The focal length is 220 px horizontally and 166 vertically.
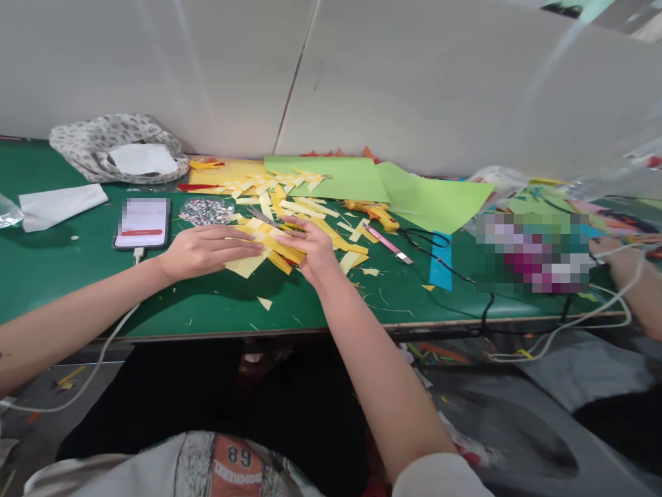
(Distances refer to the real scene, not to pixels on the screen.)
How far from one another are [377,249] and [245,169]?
0.398 metres

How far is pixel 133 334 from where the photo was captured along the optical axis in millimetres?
195

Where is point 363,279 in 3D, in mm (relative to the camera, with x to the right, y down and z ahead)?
(49, 67, 395)

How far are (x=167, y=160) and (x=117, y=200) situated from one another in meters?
0.158

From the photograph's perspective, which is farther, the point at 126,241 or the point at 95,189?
the point at 95,189

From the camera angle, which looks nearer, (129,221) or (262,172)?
(129,221)

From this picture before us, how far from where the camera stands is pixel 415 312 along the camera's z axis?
389 millimetres

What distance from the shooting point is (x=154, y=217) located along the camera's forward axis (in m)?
0.304

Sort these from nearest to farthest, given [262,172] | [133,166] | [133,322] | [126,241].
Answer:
[133,322]
[126,241]
[133,166]
[262,172]

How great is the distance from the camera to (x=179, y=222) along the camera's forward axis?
32.4 centimetres

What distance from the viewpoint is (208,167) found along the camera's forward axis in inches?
18.35

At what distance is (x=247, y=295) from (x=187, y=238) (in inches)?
5.34

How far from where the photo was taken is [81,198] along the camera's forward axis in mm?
271

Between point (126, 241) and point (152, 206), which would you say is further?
point (152, 206)

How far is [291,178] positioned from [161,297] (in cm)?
45.1

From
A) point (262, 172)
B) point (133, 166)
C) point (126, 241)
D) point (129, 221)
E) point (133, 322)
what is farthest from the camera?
point (262, 172)

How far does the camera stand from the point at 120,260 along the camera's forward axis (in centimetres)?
23.8

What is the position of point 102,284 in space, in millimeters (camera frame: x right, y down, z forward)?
(-249, 54, 176)

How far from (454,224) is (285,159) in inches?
18.49

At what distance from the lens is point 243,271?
24.5 centimetres

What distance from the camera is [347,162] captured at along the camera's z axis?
2.134ft

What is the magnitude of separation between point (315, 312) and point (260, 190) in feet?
1.160

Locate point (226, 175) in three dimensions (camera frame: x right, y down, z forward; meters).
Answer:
(-0.243, -0.234, 0.469)
